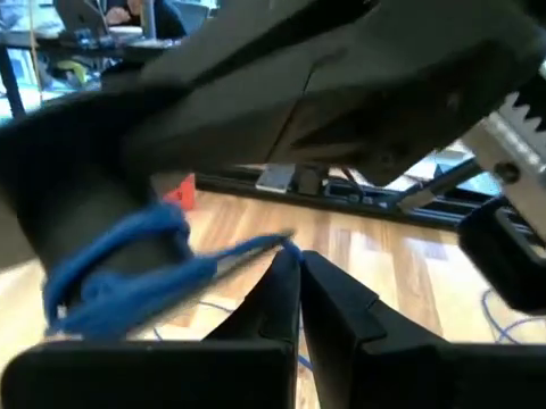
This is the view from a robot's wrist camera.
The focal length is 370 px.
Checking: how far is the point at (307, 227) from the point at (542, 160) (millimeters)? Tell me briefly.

461 mm

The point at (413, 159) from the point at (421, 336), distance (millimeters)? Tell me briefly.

My estimate is 49 mm.

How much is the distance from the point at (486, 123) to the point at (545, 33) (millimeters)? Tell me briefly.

About 26 mm apart.

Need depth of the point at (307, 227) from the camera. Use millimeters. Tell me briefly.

Its depth is about 548 mm.

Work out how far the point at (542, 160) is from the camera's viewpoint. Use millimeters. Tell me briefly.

About 89 mm.

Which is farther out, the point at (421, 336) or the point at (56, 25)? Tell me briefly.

The point at (56, 25), it's more distant.

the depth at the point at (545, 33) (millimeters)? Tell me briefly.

It's about 68 mm away.

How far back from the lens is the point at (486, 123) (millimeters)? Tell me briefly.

Roughly 91 mm from the viewpoint.

